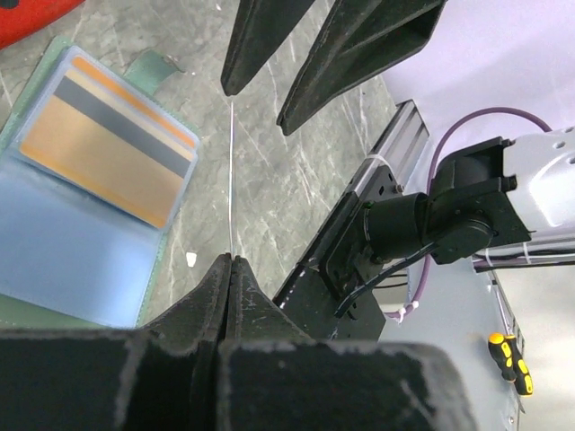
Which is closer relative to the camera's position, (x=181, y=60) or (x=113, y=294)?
(x=113, y=294)

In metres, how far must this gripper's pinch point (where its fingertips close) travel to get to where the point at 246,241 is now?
0.150

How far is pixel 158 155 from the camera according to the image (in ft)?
0.745

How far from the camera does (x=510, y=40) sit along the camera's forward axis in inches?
20.59

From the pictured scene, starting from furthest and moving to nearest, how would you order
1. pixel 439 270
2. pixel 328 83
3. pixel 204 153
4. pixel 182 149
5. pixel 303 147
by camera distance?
pixel 439 270 → pixel 303 147 → pixel 204 153 → pixel 182 149 → pixel 328 83

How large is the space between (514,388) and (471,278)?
23.4 centimetres

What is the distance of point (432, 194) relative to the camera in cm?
35.8

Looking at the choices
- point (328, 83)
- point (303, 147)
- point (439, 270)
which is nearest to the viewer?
point (328, 83)

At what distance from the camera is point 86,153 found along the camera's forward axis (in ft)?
0.642

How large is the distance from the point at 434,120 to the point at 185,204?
1.639 feet

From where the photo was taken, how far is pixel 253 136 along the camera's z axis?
0.327m

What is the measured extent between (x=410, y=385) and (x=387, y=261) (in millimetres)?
401

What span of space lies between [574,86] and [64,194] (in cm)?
60.2

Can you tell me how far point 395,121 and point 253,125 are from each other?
308mm

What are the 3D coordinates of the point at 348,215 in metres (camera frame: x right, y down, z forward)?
(0.062, 0.000, 0.411)

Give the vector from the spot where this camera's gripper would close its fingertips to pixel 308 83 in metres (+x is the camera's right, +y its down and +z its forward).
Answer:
(0.028, -0.070, 0.004)

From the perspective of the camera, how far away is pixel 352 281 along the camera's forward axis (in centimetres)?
37.8

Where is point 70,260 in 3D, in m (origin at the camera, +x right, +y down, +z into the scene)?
(-0.109, 0.023, 0.185)

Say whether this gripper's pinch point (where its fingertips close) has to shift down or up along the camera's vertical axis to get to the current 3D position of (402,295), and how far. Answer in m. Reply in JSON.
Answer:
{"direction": "down", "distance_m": 0.075}

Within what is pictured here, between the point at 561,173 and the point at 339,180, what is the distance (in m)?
0.189

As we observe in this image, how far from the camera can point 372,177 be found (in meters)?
0.464

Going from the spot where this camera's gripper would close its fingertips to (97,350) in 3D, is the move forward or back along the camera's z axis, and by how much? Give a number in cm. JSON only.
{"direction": "back", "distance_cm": 11.6}

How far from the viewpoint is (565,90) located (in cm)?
53.1

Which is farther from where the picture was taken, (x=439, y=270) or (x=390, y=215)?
(x=439, y=270)

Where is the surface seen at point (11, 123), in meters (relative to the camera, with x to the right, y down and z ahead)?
(-0.140, -0.047, 0.183)

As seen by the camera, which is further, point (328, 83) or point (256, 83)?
point (256, 83)

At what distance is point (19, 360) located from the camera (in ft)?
0.100
